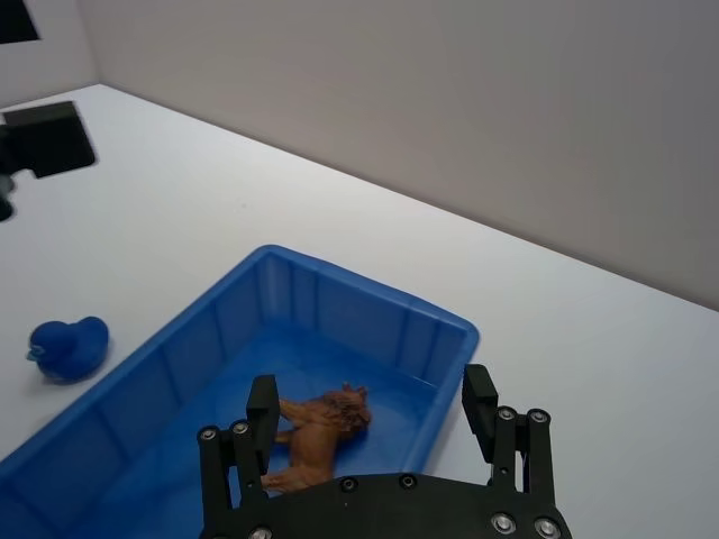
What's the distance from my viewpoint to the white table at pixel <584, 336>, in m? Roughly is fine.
It's 0.40 m away.

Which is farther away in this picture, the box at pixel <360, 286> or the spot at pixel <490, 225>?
The spot at pixel <490, 225>.

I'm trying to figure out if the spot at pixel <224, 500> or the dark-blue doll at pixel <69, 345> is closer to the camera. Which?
It looks like the spot at pixel <224, 500> is nearer.

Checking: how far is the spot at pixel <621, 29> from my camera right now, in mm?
That's 369 mm.

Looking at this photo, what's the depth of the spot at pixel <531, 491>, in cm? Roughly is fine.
It's 13 cm away.

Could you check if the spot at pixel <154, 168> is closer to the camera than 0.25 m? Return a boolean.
false

